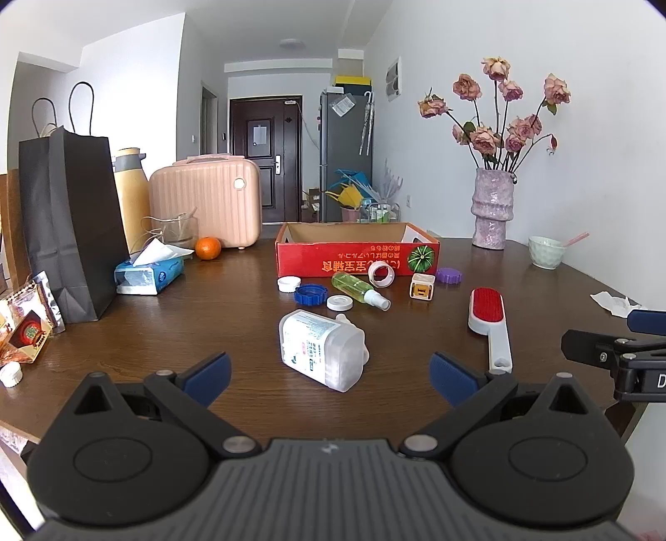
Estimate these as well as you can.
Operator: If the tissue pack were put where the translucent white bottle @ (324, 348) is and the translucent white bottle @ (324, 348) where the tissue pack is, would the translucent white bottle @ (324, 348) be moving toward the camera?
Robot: no
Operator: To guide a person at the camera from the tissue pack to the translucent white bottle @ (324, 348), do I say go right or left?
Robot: right
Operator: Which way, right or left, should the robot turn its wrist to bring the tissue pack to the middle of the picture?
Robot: left
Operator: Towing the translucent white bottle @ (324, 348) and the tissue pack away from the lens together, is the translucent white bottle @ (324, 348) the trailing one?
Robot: yes
